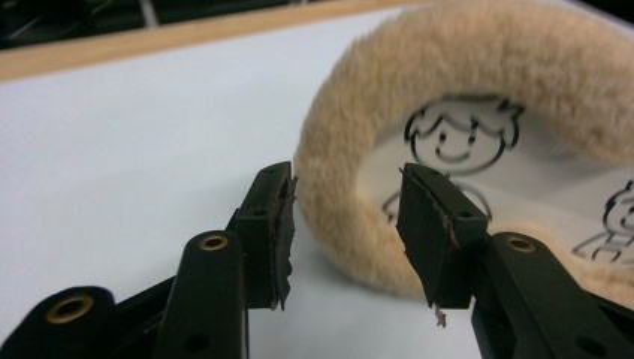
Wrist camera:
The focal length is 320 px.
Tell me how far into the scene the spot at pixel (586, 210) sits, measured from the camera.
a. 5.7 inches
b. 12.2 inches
a.
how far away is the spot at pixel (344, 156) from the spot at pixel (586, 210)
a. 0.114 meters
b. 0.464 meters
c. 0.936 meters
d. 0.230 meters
a.
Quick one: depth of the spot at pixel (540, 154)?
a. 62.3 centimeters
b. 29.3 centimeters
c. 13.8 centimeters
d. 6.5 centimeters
c.
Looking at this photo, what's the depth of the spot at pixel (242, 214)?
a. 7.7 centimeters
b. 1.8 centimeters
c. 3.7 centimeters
a.
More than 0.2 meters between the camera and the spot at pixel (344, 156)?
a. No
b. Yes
a.
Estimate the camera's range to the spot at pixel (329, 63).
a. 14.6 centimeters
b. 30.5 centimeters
b.
